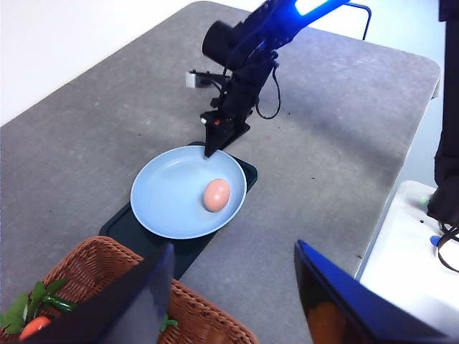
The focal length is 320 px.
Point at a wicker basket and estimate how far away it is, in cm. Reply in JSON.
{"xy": [100, 261], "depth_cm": 48.3}
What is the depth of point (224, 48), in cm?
51.7
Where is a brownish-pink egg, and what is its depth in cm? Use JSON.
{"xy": [215, 194], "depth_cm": 55.4}
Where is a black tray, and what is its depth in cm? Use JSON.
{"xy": [122, 221], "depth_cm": 56.4}
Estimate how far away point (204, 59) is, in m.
0.897
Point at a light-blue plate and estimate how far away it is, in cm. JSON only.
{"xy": [169, 205], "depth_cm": 58.0}
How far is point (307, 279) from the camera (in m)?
0.107
